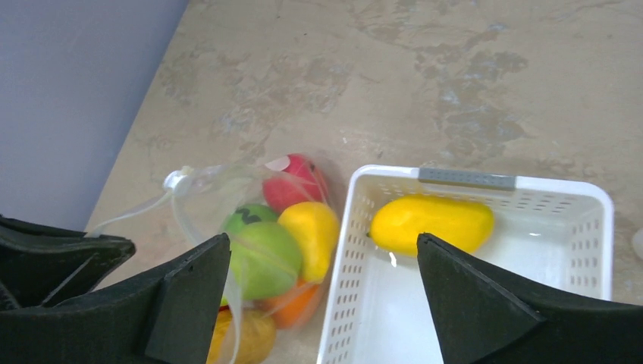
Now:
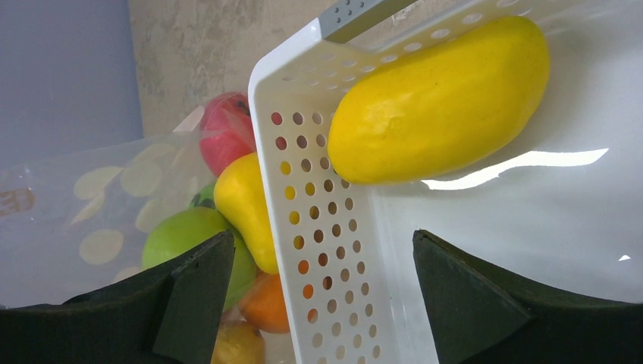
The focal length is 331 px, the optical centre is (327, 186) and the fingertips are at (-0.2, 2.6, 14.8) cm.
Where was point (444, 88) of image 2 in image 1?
[453, 222]
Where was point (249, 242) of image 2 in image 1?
[305, 257]
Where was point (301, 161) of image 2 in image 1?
[357, 222]
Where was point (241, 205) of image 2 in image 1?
[307, 232]
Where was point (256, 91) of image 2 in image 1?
[358, 177]
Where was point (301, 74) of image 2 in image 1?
[386, 183]
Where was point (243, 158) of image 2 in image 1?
[309, 203]
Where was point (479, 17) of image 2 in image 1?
[475, 200]
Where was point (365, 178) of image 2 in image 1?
[391, 247]
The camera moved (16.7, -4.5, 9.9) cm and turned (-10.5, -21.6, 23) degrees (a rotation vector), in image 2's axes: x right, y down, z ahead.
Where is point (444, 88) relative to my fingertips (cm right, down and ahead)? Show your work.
Match in image 1: (453, 222)
Lens distortion: small
Without the rotation = (453, 222) rotated by (10.5, 21.6, -23) degrees = (621, 67)
Disparity in x = 621 - 444 = 177 px
Pixels from centre = 621 - 327 = 294 px
Depth = (focal length · move right - pixels from centre · move ahead) / disparity = (331 · 16.7 - 294 · 9.9) / 177 = (5527.7 - 2910.6) / 177 = 2617.1 / 177 = 14.8 cm
Right of the camera = (x - centre x) · depth / focal length = (444 - 327) · 14.8 / 331 = 5.2 cm
Down from the camera = (y - centre y) · depth / focal length = (88 - 186) · 14.8 / 331 = -4.4 cm
From the fingertips = (right, down, depth) - fingertips = (5.2, -4.4, 14.8) - (-0.2, 2.6, 14.8) = (5.4, -7.0, 0.0) cm
Between the fingers? no
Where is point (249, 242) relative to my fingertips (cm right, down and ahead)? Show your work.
Match in image 1: (305, 257)
Lens distortion: small
Without the rotation = (305, 257) rotated by (10.5, 21.6, -23) degrees = (448, 176)
Disparity in x = 448 - 249 = 199 px
Pixels from centre = 448 - 327 = 121 px
Depth = (focal length · move right - pixels from centre · move ahead) / disparity = (331 · 16.7 - 121 · 9.9) / 199 = (5527.7 - 1197.9) / 199 = 4329.8 / 199 = 21.8 cm
Right of the camera = (x - centre x) · depth / focal length = (249 - 327) · 21.8 / 331 = -5.1 cm
Down from the camera = (y - centre y) · depth / focal length = (242 - 186) · 21.8 / 331 = 3.7 cm
From the fingertips = (right, down, depth) - fingertips = (-5.1, 3.7, 21.8) - (-0.2, 2.6, 14.8) = (-4.9, 1.1, 7.0) cm
Between the fingers? no
